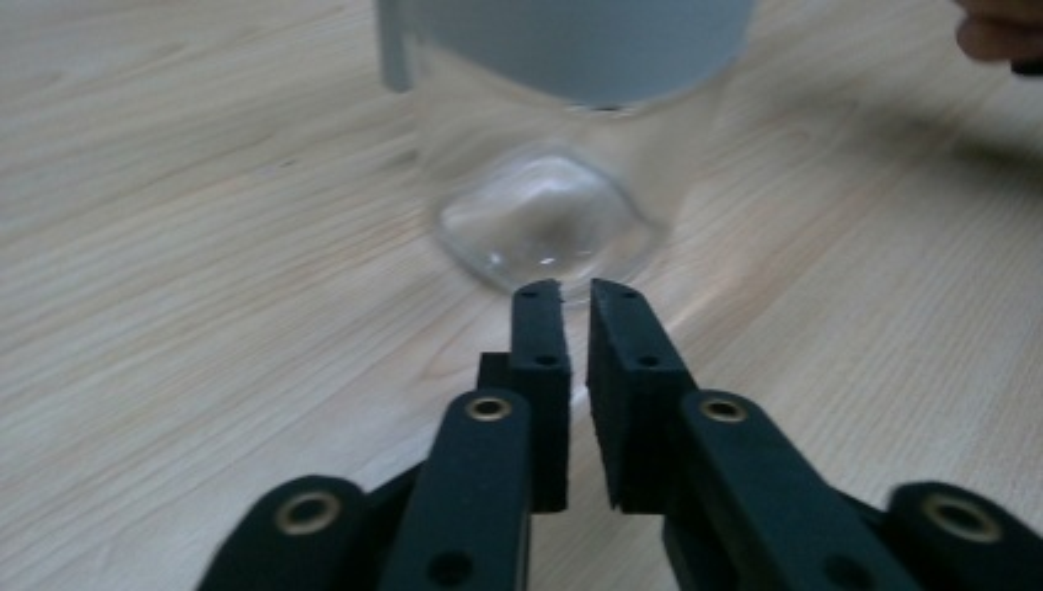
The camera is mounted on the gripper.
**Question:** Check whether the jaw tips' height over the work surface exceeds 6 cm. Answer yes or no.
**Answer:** No.

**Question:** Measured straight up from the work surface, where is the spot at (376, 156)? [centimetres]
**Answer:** 0.0 cm.

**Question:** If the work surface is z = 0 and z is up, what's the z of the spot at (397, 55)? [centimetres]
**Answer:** 3.6 cm.

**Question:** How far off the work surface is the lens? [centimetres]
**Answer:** 12.2 cm.

